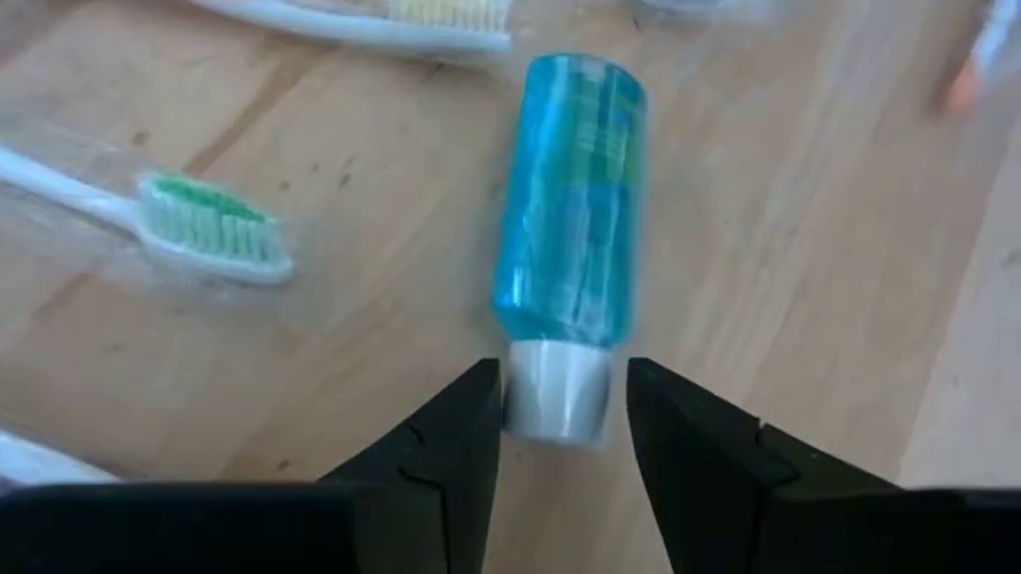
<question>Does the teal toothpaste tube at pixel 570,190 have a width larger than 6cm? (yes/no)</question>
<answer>no</answer>
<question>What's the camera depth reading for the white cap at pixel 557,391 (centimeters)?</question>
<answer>around 10.2cm</answer>
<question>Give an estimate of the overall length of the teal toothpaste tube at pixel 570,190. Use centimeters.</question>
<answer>around 8.1cm</answer>
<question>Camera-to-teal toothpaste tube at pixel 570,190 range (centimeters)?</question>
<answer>around 10.5cm</answer>
